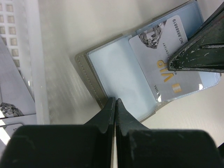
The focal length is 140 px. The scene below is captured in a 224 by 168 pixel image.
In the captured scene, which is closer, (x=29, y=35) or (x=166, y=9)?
(x=29, y=35)

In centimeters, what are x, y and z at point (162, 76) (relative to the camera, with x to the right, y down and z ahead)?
(5.6, -0.9, 15.8)

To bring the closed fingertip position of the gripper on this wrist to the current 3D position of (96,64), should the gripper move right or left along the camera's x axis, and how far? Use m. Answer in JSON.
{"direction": "left", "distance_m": 0.020}

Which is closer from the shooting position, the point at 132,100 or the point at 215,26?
the point at 215,26

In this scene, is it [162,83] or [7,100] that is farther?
[162,83]

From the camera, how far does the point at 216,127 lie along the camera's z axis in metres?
0.213

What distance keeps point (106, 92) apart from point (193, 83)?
0.099 metres

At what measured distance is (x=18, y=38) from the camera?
121 millimetres

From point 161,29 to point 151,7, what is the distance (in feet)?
0.129

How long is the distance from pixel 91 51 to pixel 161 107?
0.112m

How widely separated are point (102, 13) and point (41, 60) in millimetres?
80

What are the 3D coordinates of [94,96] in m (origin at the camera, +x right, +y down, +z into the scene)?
(-0.021, 0.013, 0.148)

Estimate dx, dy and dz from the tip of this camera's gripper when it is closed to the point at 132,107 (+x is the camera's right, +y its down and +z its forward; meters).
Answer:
(0.020, 0.008, 0.010)

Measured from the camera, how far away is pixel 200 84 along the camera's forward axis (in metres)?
0.152

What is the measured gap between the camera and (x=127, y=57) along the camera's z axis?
0.153 metres

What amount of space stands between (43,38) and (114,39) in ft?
0.235

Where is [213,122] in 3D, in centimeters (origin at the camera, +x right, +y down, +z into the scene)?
(15.5, 6.0, 21.0)

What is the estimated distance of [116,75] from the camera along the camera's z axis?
15.1cm

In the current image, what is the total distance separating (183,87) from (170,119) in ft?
0.169

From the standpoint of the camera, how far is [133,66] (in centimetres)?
15.6

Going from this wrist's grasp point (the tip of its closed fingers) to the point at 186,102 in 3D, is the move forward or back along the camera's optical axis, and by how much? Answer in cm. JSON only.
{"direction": "forward", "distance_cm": 4.1}

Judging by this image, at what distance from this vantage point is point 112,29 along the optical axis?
15.1 centimetres

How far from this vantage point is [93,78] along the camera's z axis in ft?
0.477

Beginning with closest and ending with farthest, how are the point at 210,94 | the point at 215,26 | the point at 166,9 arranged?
1. the point at 215,26
2. the point at 166,9
3. the point at 210,94

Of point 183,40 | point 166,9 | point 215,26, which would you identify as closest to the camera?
point 215,26

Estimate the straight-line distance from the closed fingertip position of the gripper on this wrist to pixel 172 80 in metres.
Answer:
0.071

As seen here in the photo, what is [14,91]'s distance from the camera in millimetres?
120
